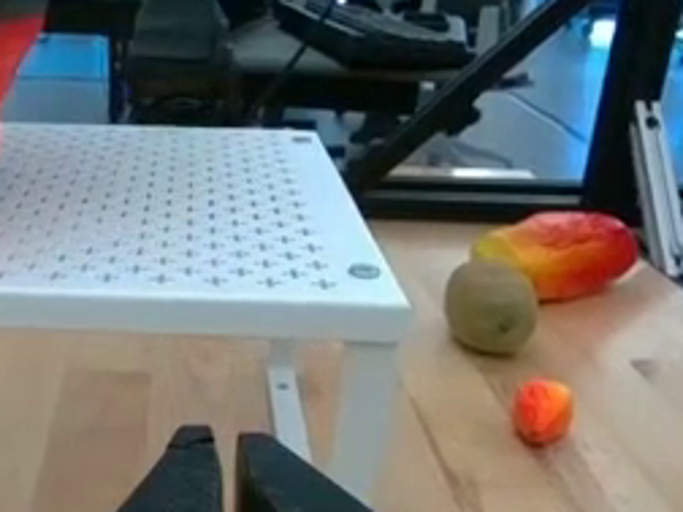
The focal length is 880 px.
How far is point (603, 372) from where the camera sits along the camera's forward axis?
0.541 meters

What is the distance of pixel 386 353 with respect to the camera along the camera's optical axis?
0.258 metres

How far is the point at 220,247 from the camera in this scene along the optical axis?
280 mm

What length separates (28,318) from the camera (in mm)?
236

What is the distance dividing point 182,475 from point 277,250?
198mm

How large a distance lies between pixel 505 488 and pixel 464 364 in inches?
4.75

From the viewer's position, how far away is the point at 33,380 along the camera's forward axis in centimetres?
45.2

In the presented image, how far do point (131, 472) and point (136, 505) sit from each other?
32.5cm

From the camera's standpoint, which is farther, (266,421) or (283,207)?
(266,421)

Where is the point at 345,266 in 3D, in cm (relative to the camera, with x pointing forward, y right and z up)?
(27.4, 0.0, -0.4)

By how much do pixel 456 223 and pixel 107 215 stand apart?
510mm

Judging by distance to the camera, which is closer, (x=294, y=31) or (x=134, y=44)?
(x=134, y=44)

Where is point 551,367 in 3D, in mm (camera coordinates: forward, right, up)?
(542, 117, -65)

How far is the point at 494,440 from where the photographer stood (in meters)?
0.454

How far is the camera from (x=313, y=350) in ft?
1.728

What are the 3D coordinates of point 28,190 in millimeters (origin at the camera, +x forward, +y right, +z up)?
(320, -118, 25)

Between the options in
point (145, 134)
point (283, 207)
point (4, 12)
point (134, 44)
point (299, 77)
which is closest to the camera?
point (4, 12)

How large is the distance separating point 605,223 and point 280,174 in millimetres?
346

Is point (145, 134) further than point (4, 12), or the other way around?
point (145, 134)

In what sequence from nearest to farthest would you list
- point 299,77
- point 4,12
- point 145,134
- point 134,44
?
1. point 4,12
2. point 145,134
3. point 134,44
4. point 299,77

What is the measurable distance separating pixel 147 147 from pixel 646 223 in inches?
18.57

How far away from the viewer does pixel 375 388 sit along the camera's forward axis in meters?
0.264

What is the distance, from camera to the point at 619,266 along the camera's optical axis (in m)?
0.650
